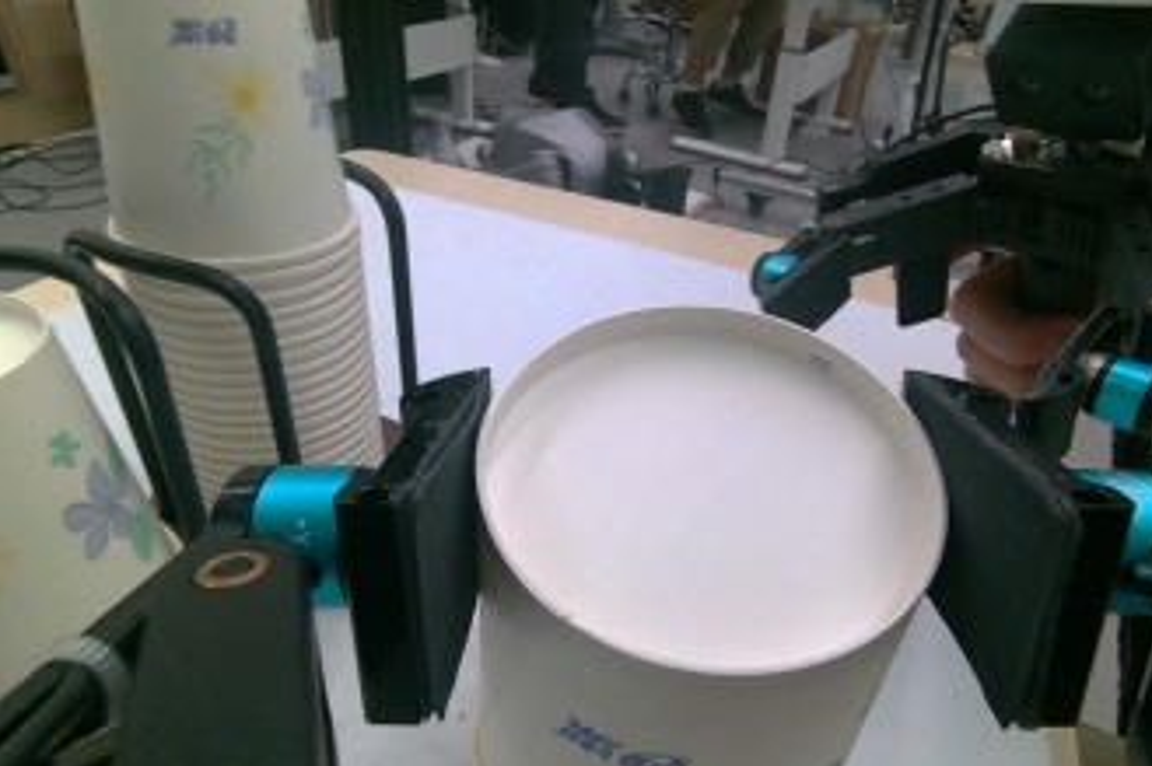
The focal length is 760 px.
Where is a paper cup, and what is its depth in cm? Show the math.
Pixel: (712, 494)
Edge pixels: (484, 573), (929, 573)
Size in the image = 929 − 484 = 445 px
Actual size ≈ 4.9 cm
Distance from the camera = focal length × actual size / size in the image = 760 × 4.9 / 445 = 8.4 cm
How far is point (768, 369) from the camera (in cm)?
10.9
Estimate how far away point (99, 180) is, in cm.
211.0
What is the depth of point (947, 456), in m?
0.10
